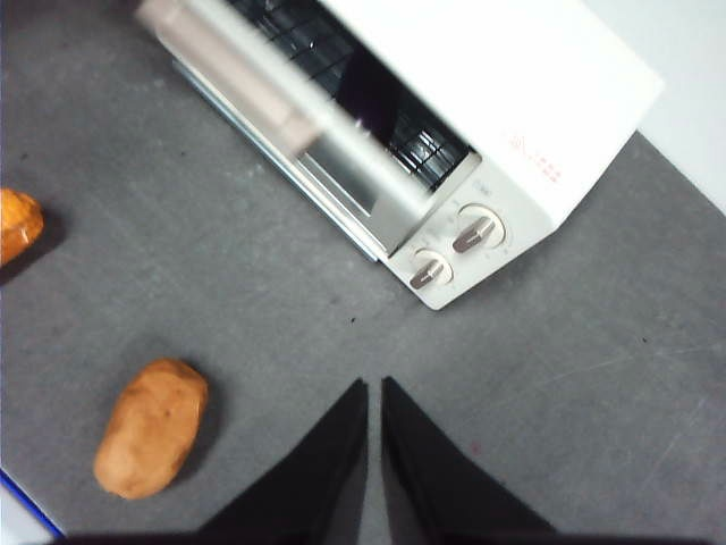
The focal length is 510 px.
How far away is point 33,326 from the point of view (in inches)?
14.76

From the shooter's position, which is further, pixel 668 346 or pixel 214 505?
pixel 668 346

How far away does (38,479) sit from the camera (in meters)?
0.34

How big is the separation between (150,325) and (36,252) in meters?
0.10

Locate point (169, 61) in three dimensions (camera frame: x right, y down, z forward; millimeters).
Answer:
(-196, -203, 499)

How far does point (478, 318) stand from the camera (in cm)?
51.6

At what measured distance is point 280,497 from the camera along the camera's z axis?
0.239ft

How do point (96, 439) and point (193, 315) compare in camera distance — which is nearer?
point (96, 439)

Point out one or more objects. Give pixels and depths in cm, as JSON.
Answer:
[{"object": "oven", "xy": [511, 102], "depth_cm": 33.9}, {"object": "table", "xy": [227, 285], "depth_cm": 43.7}]

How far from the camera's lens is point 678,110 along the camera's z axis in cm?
68.4

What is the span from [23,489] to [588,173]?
42.8cm

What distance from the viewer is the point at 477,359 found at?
0.50 m

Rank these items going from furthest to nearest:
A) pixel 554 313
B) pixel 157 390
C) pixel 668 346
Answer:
pixel 668 346, pixel 554 313, pixel 157 390

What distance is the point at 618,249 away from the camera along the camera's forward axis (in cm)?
62.4

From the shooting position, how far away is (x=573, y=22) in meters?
0.40

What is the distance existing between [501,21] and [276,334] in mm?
299

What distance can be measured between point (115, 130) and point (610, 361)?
1.776 feet

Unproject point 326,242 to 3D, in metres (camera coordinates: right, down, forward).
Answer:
(-0.044, -0.027, 0.487)
